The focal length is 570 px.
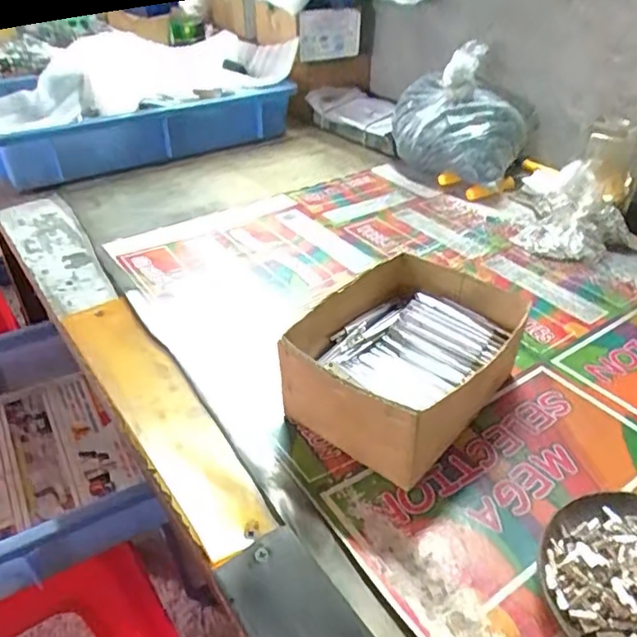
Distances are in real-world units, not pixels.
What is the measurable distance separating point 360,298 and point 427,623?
0.730 ft

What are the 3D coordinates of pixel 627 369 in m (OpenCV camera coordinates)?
(0.245, 0.041, 0.453)

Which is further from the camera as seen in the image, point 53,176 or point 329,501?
point 53,176

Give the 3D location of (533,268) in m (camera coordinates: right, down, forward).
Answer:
(0.213, -0.050, 0.565)

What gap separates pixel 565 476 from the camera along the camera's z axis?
36.9cm

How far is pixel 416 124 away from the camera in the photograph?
0.72m

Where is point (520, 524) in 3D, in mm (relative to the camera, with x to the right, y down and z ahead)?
(121, 124, 342)

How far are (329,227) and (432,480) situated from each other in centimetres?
34.7

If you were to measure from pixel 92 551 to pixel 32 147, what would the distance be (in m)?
0.51

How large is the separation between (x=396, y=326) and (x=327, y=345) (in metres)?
0.06

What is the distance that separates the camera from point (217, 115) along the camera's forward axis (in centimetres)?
77.9

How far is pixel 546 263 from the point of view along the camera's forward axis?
0.58 meters

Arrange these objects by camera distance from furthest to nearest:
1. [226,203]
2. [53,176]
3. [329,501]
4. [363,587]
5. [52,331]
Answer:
[53,176] → [226,203] → [52,331] → [329,501] → [363,587]

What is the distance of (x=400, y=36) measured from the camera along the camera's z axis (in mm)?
920

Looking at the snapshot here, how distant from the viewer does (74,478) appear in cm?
57.3

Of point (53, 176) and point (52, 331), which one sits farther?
point (53, 176)

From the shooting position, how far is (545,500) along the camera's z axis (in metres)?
0.35

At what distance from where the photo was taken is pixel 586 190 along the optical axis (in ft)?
1.91

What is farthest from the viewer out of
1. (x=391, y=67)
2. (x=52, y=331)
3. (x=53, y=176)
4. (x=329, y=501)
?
(x=391, y=67)

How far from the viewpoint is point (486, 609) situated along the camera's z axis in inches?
11.81

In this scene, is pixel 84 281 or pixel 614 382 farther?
pixel 84 281

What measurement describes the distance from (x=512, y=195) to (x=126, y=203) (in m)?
0.48

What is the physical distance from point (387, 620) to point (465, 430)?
0.476 feet
